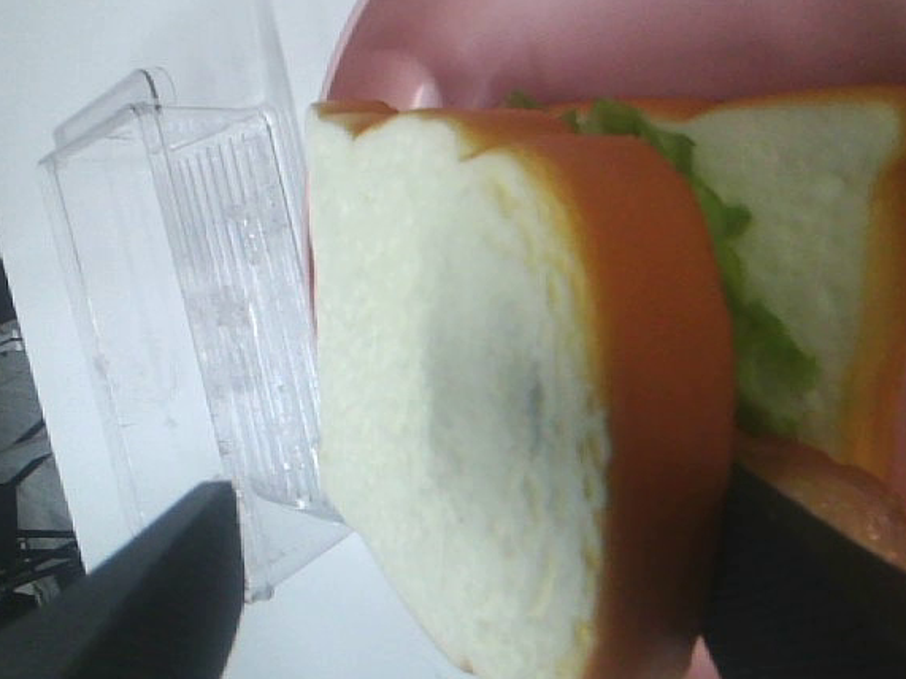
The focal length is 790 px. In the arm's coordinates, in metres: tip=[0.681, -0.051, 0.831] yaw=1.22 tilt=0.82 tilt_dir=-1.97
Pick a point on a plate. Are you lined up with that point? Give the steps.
Plate: pixel (435, 35)
Where the gripper would land if lowered vertically: (471, 514)
Gap right in the picture ~ -0.083 m
Gap up in the picture ~ 0.071 m
Picture right, in the arm's axes = (cos(yaw), sin(yaw)) = (cos(1.22), sin(1.22)) = (0.344, 0.939)
Picture up, in the arm's axes = (-sin(yaw), cos(yaw)) = (-0.939, 0.344)
Move = gap right * picture right + gap up * picture up = -0.083 * (0.344, 0.939) + 0.071 * (-0.939, 0.344) = (-0.095, -0.054) m
New position = tip + move = (0.681, -0.051) + (-0.095, -0.054) = (0.586, -0.105) m
Distance to move = sqrt((-0.095)**2 + (-0.054)**2) = 0.109 m
Lined up (within 0.02 m)? 0.109 >= 0.02, so no
